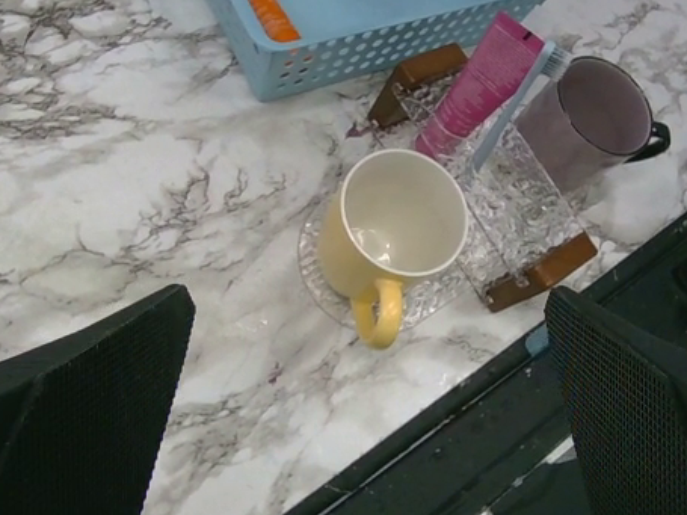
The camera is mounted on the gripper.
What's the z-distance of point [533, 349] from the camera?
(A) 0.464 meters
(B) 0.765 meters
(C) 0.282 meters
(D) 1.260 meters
(A) 0.464 meters
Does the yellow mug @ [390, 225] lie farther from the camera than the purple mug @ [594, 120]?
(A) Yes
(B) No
(B) No
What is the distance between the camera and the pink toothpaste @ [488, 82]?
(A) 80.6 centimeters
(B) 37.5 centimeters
(B) 37.5 centimeters
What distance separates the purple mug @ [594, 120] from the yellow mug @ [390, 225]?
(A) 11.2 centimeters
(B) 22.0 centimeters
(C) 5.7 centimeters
(B) 22.0 centimeters
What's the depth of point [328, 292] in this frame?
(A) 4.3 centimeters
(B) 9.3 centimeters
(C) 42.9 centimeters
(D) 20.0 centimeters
(C) 42.9 centimeters
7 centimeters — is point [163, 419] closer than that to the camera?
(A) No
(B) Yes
(A) No
